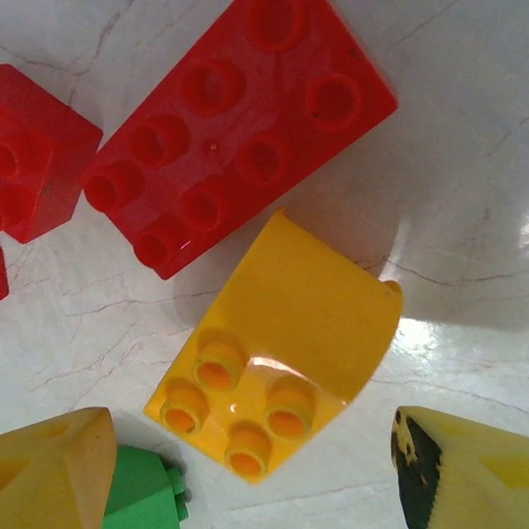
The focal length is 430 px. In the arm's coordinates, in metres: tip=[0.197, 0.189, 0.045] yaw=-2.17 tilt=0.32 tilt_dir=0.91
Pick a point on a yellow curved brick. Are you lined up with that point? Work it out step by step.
Yellow curved brick: pixel (278, 342)
Going straight down, the gripper lands at: (252, 429)
Gap right in the picture: about 0.004 m
Gap up in the picture: about 0.022 m
Picture right, in the arm's axes = (cos(yaw), sin(yaw)) = (cos(-2.17), sin(-2.17)) = (-0.564, -0.826)
Picture up, in the arm's axes = (-sin(yaw), cos(yaw)) = (0.826, -0.564)
Move = gap right * picture right + gap up * picture up = 0.004 * (-0.564, -0.826) + 0.022 * (0.826, -0.564) = (0.016, -0.016) m
Target = tip + move = (0.197, 0.189) + (0.016, -0.016) = (0.213, 0.173) m
Distance to move = sqrt(0.016^2 + (-0.016)^2) = 0.023 m
Lined up (within 0.02 m)? 0.023 >= 0.02, so no
